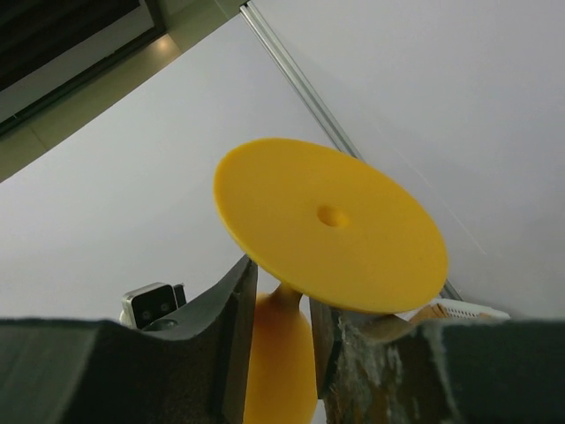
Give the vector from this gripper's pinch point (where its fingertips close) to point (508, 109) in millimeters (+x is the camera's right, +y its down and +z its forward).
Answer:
(255, -139, 240)

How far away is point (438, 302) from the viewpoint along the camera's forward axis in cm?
82.2

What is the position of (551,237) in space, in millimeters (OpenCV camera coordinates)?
(356, 28, 458)

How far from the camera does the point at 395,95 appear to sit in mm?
550

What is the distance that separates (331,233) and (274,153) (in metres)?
0.04

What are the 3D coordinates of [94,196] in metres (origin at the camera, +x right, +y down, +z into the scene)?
(-0.415, -0.042, 0.742)

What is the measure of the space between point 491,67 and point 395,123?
227 mm

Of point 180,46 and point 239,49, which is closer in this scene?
point 239,49

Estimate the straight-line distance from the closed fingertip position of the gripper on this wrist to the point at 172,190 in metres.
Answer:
0.67

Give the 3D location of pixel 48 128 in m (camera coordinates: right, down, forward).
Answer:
(-1.306, -0.481, 1.878)

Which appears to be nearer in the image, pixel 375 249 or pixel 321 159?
pixel 375 249

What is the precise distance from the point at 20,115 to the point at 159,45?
2.753ft

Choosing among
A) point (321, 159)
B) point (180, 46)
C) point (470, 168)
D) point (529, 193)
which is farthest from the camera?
point (180, 46)

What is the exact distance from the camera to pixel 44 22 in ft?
5.07

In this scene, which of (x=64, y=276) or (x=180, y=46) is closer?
(x=64, y=276)

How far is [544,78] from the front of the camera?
33.2cm

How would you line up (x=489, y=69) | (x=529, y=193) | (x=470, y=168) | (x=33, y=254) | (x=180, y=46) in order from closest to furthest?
1. (x=489, y=69)
2. (x=529, y=193)
3. (x=470, y=168)
4. (x=33, y=254)
5. (x=180, y=46)

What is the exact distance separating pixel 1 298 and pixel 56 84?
61.37 inches

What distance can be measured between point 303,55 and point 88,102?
1658 mm

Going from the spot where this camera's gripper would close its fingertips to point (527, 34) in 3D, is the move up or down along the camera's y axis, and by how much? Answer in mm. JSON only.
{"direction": "up", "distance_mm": 189}

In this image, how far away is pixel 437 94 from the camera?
1.533 feet

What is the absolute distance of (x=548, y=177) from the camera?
1.308 ft

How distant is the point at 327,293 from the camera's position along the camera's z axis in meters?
0.08

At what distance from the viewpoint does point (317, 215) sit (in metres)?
0.10

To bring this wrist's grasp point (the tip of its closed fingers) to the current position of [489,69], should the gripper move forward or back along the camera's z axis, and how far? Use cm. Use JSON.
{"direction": "forward", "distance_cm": 22.8}

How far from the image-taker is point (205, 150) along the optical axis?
2.537 ft

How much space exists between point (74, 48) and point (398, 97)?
1841 millimetres
